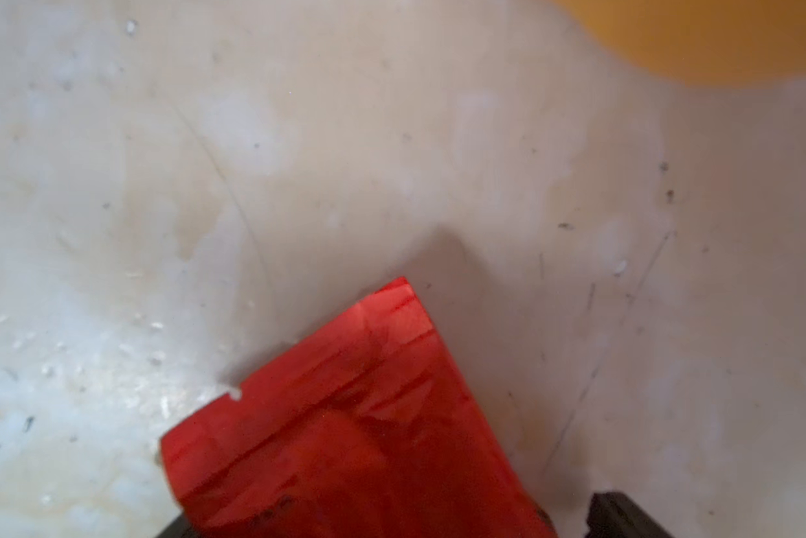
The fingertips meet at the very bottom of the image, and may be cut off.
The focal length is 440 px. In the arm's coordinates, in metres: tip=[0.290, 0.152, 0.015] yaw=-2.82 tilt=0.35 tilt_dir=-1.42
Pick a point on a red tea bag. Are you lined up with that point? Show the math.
Red tea bag: at (369, 472)
Spot straight below the gripper: (405, 533)
Gap right in the image ≈ -0.008 m
Gap up in the image ≈ 0.022 m
Image right, in the arm's axes = (cos(yaw), sin(yaw)) = (cos(-2.82), sin(-2.82)) = (-0.949, -0.316)
Image up, in the arm's axes = (-sin(yaw), cos(yaw)) = (0.316, -0.949)
Move = gap right × image right + gap up × image up = -0.008 × (-0.949, -0.316) + 0.022 × (0.316, -0.949) = (0.015, -0.018) m
Goal = tip + move = (0.290, 0.152) + (0.015, -0.018) = (0.305, 0.134) m
Distance to move = √(0.015² + (-0.018)²) = 0.023 m
Lined up (within 0.02 m)? 0.023 ≥ 0.02, so no
